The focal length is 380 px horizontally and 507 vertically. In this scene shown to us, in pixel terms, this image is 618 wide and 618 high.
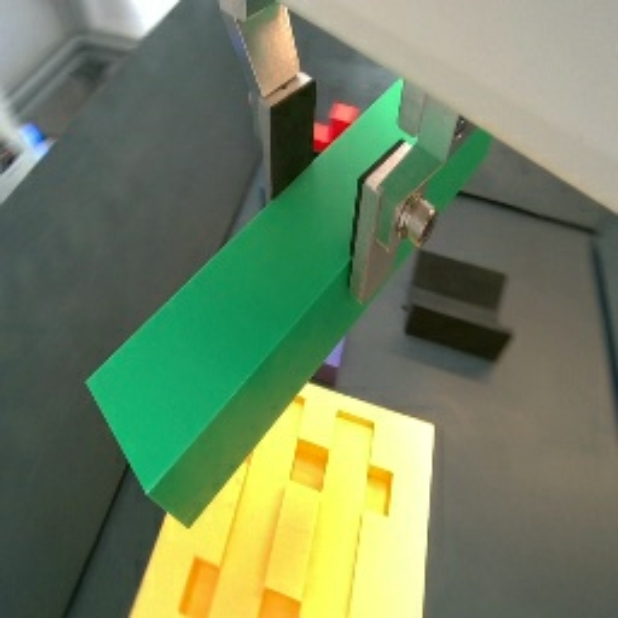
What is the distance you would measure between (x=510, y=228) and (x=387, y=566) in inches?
17.66

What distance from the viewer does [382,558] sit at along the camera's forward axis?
1.069 ft

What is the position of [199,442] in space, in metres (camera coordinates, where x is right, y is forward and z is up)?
(-0.033, 0.121, -0.032)

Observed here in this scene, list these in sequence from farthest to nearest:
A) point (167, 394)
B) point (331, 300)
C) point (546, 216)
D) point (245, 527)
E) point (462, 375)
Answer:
point (546, 216) → point (462, 375) → point (245, 527) → point (331, 300) → point (167, 394)

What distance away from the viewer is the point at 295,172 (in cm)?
16.9

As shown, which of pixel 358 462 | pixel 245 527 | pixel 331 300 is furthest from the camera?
pixel 358 462

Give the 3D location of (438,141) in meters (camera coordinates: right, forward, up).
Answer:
(0.040, 0.111, 0.038)

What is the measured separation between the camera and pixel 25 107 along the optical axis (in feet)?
2.476

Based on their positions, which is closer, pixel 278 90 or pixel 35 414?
pixel 278 90

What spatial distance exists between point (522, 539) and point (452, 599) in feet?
0.300

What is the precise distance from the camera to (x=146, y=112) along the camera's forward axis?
0.489m

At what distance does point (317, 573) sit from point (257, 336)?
257 mm

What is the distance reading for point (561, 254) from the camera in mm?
563

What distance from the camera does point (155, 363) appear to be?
5.12 inches

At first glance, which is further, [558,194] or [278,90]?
[558,194]

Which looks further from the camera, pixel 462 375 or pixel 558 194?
pixel 558 194

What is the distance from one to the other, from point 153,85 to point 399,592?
1.729ft

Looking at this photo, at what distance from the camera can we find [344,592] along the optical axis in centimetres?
32.3

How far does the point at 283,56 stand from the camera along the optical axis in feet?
0.458

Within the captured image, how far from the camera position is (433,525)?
390 millimetres

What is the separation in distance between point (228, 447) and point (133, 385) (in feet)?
0.120

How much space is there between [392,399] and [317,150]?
0.301m

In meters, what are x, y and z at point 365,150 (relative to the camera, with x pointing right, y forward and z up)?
(0.030, 0.174, 0.056)
